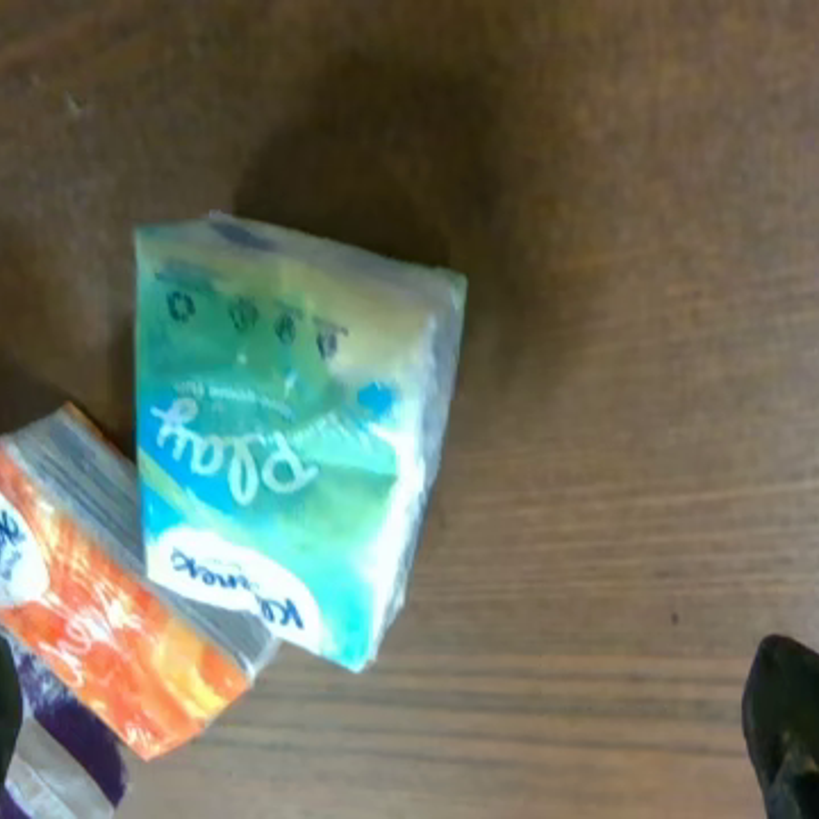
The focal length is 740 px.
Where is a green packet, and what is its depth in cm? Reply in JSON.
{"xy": [299, 328], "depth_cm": 11.0}
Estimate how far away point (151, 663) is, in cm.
16.3
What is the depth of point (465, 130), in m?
0.120
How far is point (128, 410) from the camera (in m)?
0.168
